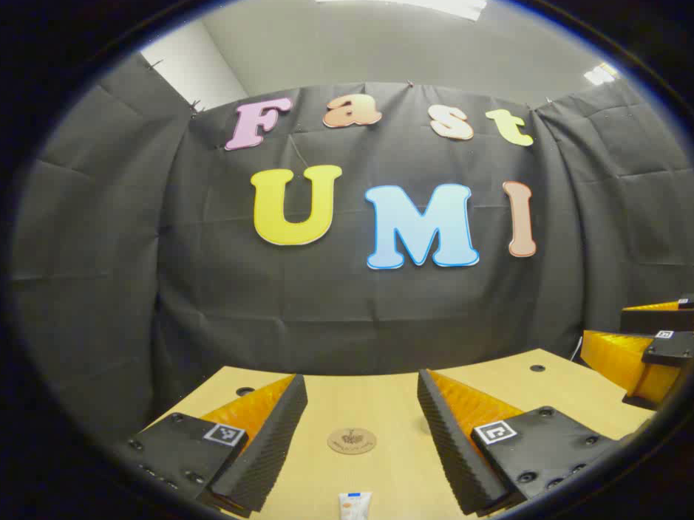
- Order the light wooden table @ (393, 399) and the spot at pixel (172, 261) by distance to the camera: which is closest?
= light wooden table @ (393, 399)
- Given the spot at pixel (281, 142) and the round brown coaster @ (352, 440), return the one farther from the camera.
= spot at pixel (281, 142)
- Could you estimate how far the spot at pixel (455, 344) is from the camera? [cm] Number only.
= 77.1
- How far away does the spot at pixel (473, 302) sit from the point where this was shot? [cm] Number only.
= 78.5
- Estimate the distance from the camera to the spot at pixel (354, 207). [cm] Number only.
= 83.6
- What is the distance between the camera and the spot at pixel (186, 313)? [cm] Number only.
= 81.8
